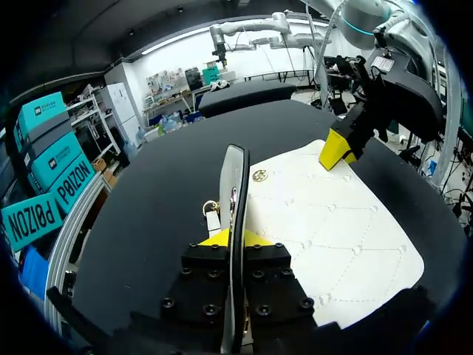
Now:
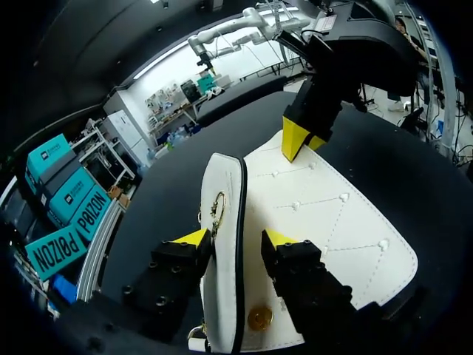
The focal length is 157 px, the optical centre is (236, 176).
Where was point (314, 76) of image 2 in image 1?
[365, 103]
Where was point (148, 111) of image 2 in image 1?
[147, 89]
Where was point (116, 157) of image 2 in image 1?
[105, 129]
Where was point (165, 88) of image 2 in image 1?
[170, 70]
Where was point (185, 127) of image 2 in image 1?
[179, 113]
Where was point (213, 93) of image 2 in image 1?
[218, 86]
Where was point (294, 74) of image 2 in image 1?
[301, 85]
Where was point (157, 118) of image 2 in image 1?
[154, 99]
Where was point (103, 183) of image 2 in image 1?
[88, 153]
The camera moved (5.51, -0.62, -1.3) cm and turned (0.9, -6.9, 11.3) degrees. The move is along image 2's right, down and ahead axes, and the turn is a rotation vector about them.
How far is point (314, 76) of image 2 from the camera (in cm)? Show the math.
Match in image 1: (365, 103)
Lens distortion: too large to triangulate
Depth: about 10.6 cm
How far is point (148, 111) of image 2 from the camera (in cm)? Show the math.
Match in image 1: (147, 89)
Lens distortion: too large to triangulate
Depth: about 433.0 cm
